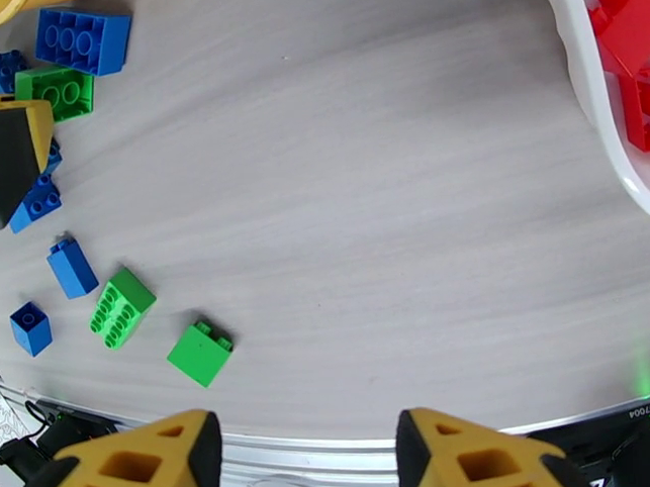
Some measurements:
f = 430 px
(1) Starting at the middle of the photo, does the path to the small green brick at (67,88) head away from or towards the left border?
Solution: Towards
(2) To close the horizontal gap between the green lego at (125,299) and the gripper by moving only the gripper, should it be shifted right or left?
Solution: Left
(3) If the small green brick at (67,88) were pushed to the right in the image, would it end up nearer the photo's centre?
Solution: Yes
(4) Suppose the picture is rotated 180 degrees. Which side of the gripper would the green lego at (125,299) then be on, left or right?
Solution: Right
